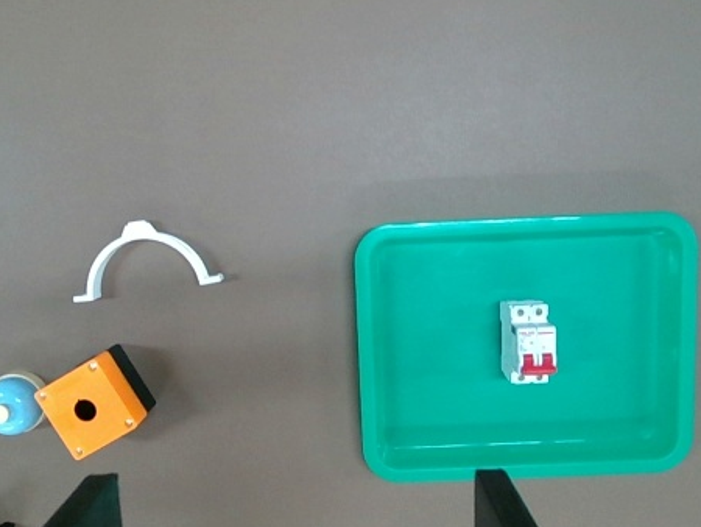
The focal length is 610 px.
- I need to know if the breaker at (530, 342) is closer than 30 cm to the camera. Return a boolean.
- false
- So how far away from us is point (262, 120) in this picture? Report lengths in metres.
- 0.595 m
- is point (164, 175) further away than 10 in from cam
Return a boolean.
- true
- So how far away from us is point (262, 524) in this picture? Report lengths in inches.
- 25.4 in
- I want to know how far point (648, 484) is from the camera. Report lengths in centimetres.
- 63.9 cm
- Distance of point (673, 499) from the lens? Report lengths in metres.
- 0.641 m
